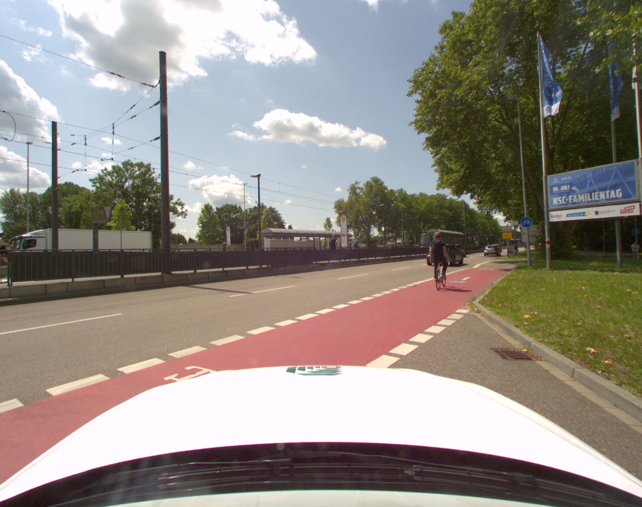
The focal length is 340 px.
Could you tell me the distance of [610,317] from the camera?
573 cm

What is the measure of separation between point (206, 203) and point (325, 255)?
3492cm

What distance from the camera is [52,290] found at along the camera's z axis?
30.2 feet

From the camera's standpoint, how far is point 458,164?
89.1 ft

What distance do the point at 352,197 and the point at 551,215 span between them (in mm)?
63369

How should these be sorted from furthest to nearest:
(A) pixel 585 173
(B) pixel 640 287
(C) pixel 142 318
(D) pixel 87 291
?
(A) pixel 585 173, (D) pixel 87 291, (B) pixel 640 287, (C) pixel 142 318

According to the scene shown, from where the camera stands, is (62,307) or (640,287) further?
(640,287)

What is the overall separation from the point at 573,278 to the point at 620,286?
255 centimetres

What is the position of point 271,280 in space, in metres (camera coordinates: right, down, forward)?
(-2.10, 1.09, 13.83)

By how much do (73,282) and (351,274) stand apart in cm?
1124

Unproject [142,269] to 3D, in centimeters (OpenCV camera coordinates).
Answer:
(-619, 54, 1137)

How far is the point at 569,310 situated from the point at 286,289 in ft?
24.3

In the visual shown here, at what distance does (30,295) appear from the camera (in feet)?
28.9

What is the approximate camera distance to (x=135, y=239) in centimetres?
3386

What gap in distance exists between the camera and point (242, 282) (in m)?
13.1

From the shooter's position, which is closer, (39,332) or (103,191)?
(39,332)

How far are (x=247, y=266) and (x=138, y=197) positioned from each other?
46330 millimetres

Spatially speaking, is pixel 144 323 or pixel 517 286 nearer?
pixel 144 323

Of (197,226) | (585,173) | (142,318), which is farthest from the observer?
(197,226)

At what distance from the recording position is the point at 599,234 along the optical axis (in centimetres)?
7401

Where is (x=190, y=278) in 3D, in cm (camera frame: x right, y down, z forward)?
(-512, 97, 1297)

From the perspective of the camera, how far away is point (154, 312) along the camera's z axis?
7.41 meters

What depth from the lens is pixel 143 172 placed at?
5403 centimetres
